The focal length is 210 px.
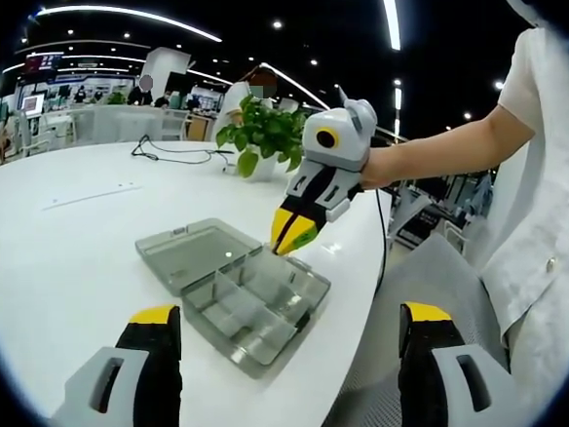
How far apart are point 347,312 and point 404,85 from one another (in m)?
4.74

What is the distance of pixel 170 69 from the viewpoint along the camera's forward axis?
371.0 centimetres

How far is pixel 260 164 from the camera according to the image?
27.58 inches

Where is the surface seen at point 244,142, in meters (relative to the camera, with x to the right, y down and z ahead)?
(-0.136, -0.237, 0.653)

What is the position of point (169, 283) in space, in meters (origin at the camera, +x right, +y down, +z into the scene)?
(-0.129, 0.077, 0.193)

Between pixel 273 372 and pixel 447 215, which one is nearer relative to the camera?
pixel 273 372

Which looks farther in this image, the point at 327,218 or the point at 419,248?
the point at 419,248

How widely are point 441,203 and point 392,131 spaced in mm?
2911

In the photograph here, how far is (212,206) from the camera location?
0.47 meters

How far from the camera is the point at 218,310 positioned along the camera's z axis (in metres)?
0.22

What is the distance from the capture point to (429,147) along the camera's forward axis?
0.25 m

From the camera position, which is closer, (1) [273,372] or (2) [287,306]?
(1) [273,372]

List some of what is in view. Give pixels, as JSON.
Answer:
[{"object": "box", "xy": [254, 302]}]

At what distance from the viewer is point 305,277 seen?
10.99 inches

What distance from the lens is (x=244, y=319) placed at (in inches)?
8.68

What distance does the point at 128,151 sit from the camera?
65.1 centimetres

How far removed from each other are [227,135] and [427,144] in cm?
59.5

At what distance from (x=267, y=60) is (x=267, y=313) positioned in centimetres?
552.1
